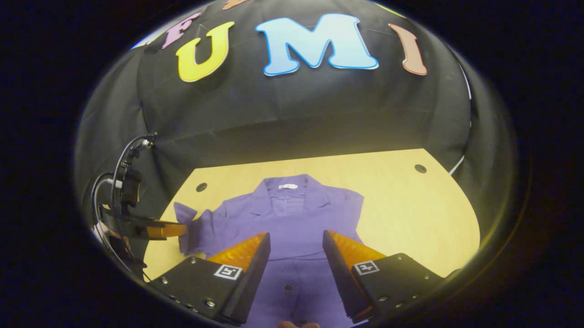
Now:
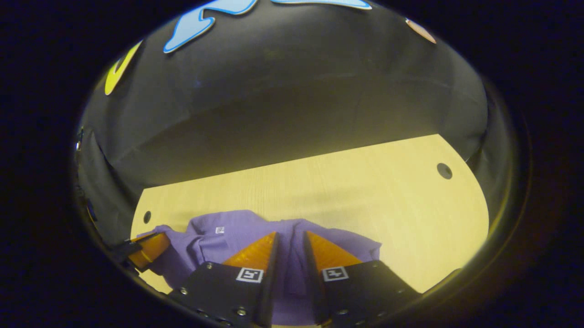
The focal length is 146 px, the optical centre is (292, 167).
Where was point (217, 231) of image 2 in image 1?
[278, 186]
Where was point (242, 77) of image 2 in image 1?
[308, 106]
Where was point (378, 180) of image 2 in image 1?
[371, 168]
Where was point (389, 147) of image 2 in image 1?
[381, 153]
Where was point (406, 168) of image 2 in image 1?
[390, 164]
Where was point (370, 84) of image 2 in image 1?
[369, 116]
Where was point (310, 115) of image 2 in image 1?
[337, 131]
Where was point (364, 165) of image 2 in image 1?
[364, 160]
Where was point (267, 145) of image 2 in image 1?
[311, 144]
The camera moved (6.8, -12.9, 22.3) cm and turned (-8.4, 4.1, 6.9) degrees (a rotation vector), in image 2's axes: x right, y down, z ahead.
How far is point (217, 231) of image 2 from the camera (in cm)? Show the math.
Same point in image 1: (278, 186)
Lens distortion: too large to triangulate
Depth ~ 22.3 cm
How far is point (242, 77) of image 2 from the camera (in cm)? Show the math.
Same point in image 1: (308, 106)
Lens distortion: too large to triangulate
Depth ~ 18.2 cm
